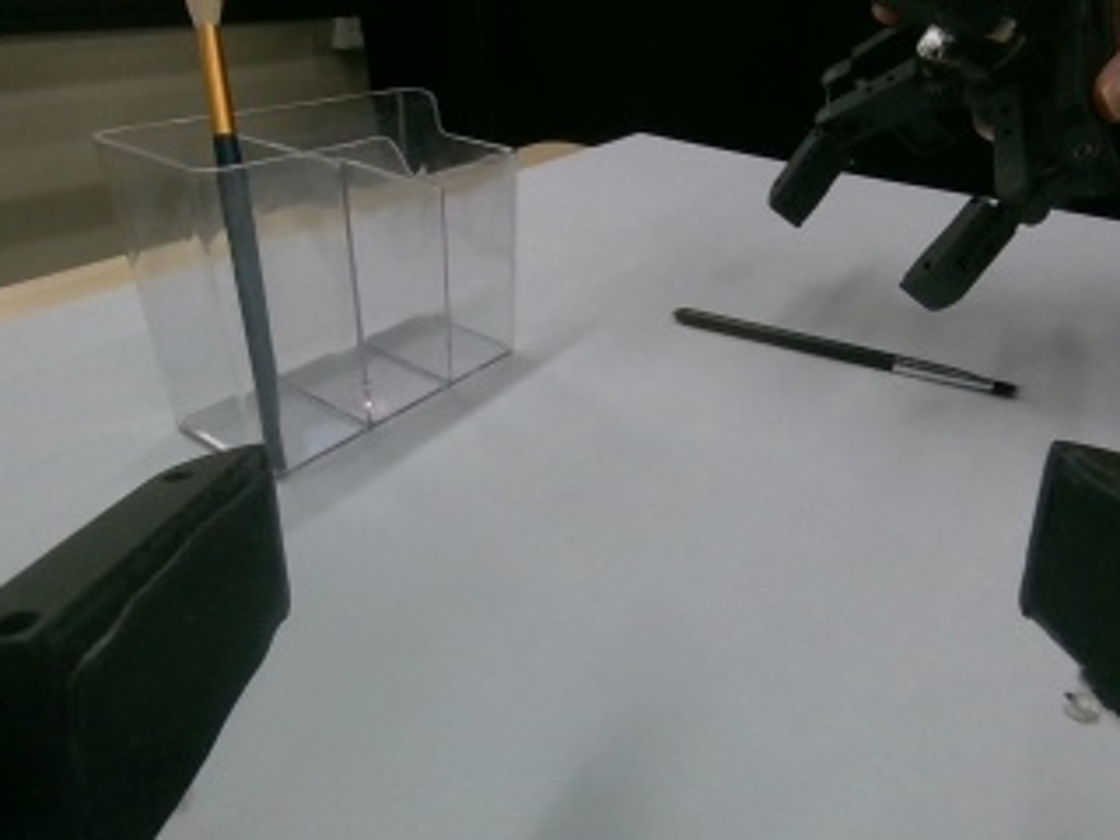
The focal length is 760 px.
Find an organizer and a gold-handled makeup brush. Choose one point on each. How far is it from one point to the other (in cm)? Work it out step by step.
Organizer: at (369, 197), depth ≈ 23.6 cm
Gold-handled makeup brush: at (260, 341), depth ≈ 22.4 cm
Offset across the image ≈ 5.4 cm
Depth offset = 23.6 - 22.4 = 1.2 cm
Total distance = sqrt(offset across the image^2 + depth offset^2) = sqrt(5.4^2 + 1.2^2) = 5.5 cm
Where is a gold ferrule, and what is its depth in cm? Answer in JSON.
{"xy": [215, 68], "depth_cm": 24.1}
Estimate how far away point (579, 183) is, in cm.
55.6
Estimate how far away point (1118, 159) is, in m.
0.246
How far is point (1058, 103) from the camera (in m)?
0.256
